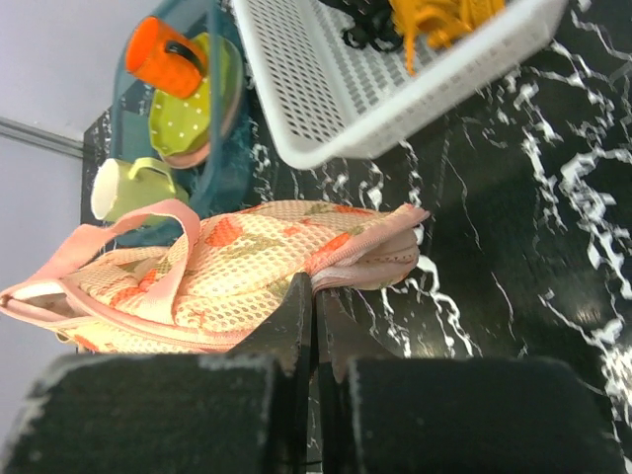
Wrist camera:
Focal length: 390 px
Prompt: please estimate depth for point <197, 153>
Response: Estimated at 55.8cm.

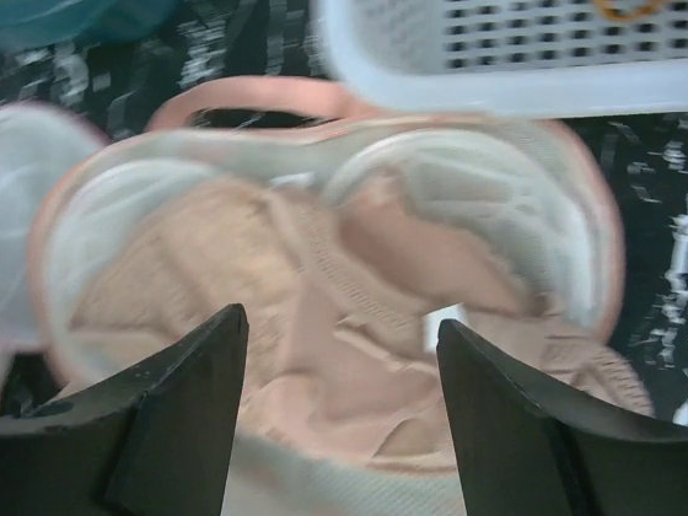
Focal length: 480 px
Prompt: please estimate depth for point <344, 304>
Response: Estimated at 23.6cm.

